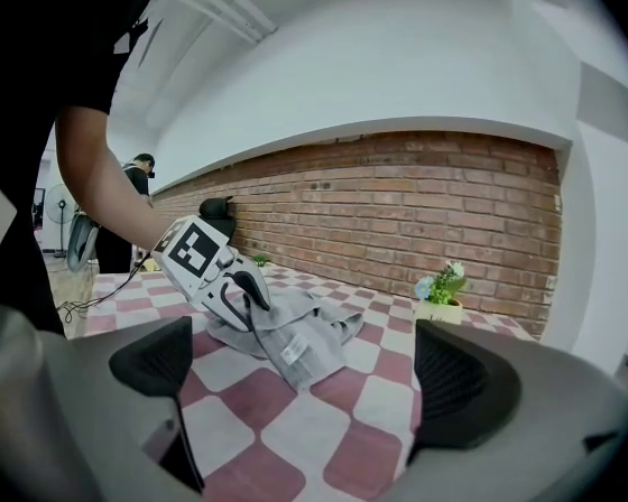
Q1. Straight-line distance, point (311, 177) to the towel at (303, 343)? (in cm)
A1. approximately 79.1 centimetres

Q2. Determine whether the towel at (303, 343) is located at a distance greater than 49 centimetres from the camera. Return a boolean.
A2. false

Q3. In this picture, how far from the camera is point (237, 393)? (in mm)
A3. approximately 165 millimetres

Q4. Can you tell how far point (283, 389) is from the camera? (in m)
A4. approximately 0.190 metres

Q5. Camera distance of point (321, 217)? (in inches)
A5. approximately 32.1 inches

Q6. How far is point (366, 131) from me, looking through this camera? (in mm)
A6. approximately 622 millimetres

